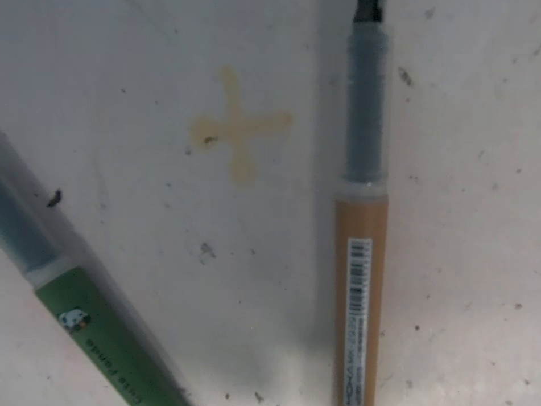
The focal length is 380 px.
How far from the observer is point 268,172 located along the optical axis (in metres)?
0.097

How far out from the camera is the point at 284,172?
96mm

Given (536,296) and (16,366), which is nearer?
(536,296)

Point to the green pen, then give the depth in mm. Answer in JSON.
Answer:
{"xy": [107, 333], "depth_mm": 107}

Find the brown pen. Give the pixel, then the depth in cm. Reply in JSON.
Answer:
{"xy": [360, 322], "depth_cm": 8.7}

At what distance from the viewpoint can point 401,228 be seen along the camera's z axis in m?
0.091

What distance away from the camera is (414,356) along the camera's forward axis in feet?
0.310

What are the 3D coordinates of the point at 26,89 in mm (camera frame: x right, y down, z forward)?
(-56, -24, 108)

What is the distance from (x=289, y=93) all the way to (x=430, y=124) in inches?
1.28

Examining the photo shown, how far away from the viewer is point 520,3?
7.8cm

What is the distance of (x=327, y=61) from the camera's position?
0.089m

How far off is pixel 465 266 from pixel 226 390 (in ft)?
0.250

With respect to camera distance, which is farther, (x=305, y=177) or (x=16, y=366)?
(x=16, y=366)

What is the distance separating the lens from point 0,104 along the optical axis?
0.111 m

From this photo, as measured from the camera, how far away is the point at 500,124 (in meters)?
0.081

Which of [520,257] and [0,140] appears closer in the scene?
[520,257]

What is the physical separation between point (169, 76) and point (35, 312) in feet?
0.251

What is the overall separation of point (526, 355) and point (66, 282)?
12.2cm

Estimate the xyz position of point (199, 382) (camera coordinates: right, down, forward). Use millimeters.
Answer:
(-21, 51, 113)
